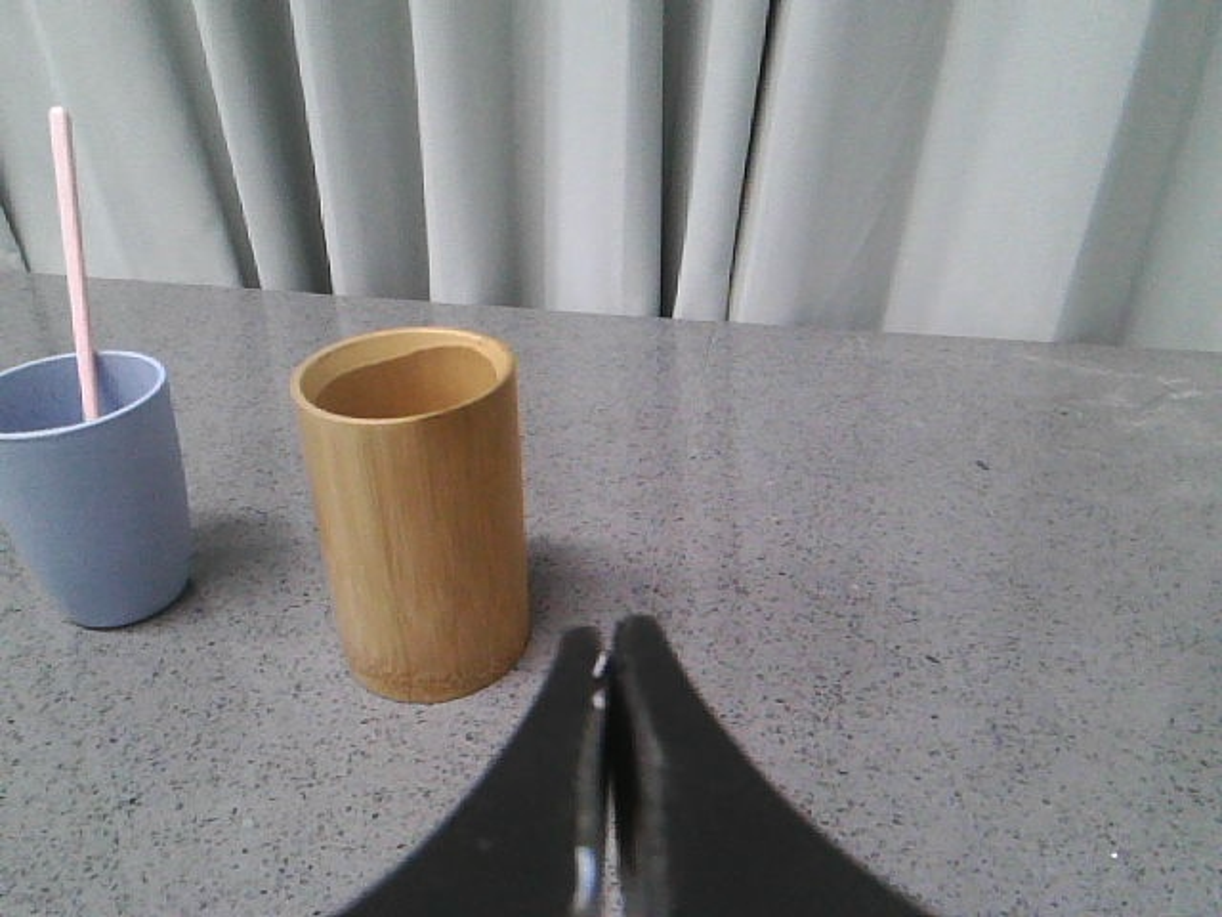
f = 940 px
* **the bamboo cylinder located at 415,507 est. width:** 76 mm
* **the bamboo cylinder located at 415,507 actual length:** 148 mm
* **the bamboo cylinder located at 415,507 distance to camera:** 325 mm
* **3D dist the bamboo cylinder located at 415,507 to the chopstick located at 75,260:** 205 mm
